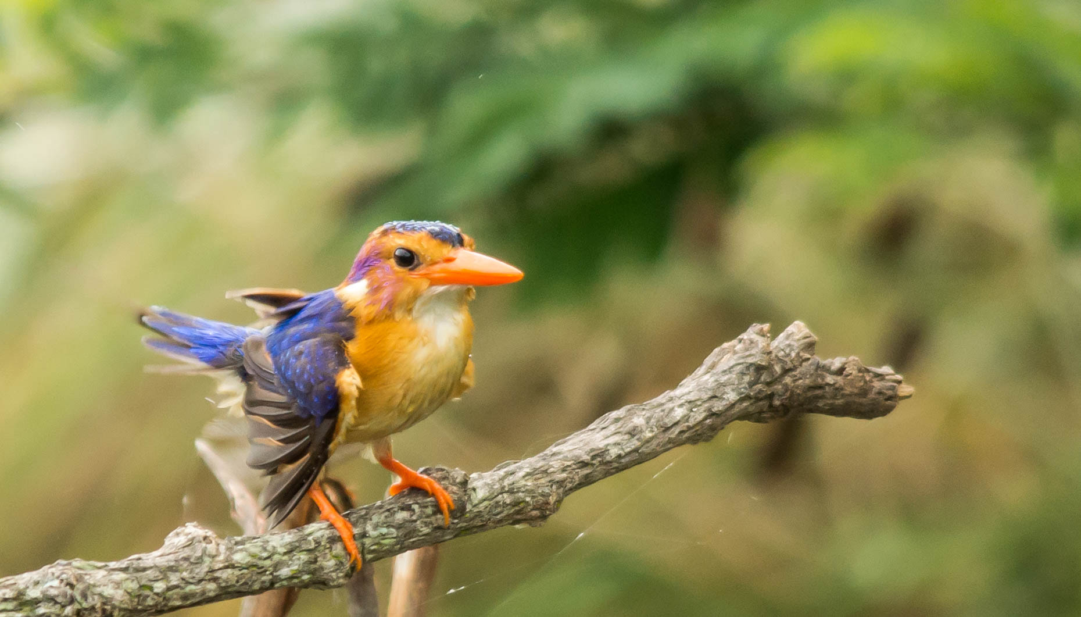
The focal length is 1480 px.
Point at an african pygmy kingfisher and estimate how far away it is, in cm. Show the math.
Pixel: (345, 360)
Edges: (247, 422), (504, 263)
Span in pixels = √((504 - 247)² + (422 - 263)²) = 302 px
Real span ≈ 7.6 cm
Depth = focal length · real span / span in pixels = 1480 · 7.6 / 302 = 37.2 cm
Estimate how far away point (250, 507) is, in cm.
37.8
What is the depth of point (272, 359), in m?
0.378
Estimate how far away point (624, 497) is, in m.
0.420
